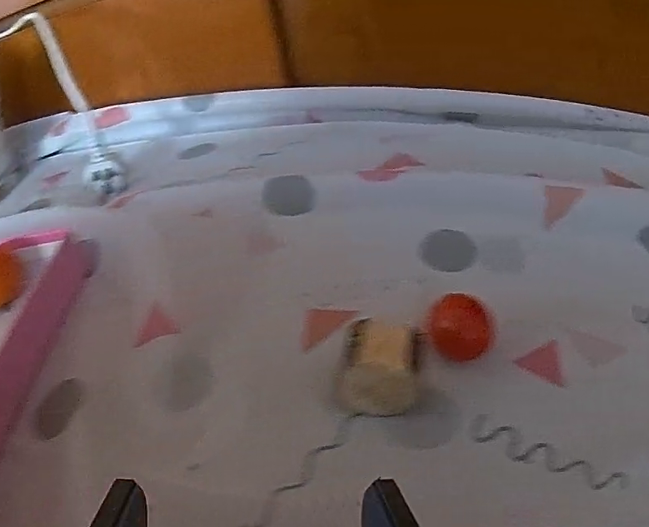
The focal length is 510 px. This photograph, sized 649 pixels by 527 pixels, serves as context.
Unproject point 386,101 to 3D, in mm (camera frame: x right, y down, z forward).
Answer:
(54, -138, 418)

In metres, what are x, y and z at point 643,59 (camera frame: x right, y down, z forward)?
(0.277, -0.186, 0.355)

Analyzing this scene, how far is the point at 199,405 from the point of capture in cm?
20.4

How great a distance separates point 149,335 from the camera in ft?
0.779

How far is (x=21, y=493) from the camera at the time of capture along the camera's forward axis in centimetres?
16.8

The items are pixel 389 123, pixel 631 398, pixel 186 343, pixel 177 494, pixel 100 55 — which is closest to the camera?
pixel 177 494

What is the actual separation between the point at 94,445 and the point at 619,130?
43.7 centimetres

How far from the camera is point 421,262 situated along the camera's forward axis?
0.899 feet

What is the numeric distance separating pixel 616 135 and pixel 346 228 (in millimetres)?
260

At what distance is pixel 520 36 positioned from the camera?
37.7 cm

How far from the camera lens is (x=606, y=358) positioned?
0.213 m

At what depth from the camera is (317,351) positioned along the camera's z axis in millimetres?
229

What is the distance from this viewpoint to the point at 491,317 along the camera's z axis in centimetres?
21.7

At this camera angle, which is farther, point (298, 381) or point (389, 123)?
point (389, 123)

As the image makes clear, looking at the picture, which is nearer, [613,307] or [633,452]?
[633,452]

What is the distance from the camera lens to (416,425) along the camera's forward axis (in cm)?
19.4

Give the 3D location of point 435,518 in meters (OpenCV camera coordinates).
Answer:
(0.041, 0.087, 0.161)

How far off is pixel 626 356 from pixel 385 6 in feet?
1.051

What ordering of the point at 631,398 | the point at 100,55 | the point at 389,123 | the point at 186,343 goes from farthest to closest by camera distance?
1. the point at 100,55
2. the point at 389,123
3. the point at 186,343
4. the point at 631,398

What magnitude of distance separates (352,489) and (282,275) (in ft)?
0.424

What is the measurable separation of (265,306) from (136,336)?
0.066m

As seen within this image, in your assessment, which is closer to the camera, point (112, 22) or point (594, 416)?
point (594, 416)

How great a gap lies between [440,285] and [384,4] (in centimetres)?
26.0
